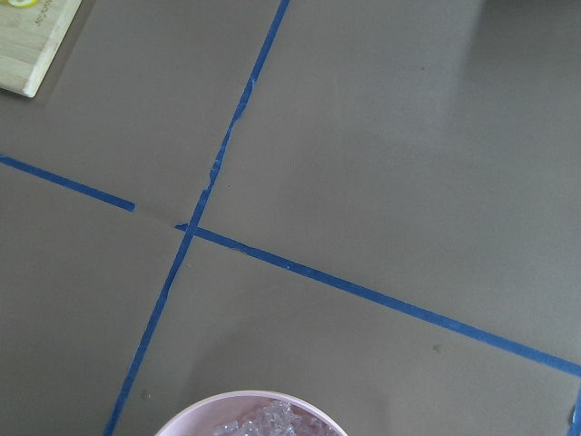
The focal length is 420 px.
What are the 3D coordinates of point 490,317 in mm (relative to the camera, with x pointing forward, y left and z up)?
(392, -186, -94)

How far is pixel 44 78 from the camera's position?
516 millimetres

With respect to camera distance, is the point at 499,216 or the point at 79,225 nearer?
the point at 499,216

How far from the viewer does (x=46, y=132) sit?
502 mm

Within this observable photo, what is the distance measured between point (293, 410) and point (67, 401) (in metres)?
0.250

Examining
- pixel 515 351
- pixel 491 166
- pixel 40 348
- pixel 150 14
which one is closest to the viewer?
pixel 515 351

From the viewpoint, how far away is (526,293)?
1.284 ft

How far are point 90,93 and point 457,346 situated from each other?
0.492 metres

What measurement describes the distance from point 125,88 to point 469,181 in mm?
399

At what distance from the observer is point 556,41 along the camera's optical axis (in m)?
0.430

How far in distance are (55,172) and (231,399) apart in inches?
13.37

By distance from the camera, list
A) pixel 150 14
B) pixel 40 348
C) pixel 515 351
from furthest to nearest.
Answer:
pixel 150 14 → pixel 40 348 → pixel 515 351

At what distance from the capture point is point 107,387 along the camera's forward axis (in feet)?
1.427

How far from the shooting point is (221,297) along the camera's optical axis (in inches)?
17.09

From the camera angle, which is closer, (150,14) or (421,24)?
(421,24)

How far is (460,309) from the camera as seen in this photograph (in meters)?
0.398

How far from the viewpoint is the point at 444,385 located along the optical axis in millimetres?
388

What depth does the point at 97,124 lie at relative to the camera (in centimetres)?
49.3

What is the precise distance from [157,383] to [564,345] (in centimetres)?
39.0

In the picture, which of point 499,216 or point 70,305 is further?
point 70,305

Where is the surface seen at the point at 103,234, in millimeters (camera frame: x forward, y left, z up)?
(467, 210, -20)

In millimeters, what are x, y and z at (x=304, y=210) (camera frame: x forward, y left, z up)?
(437, -13, 7)

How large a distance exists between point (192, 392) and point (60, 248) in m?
0.219
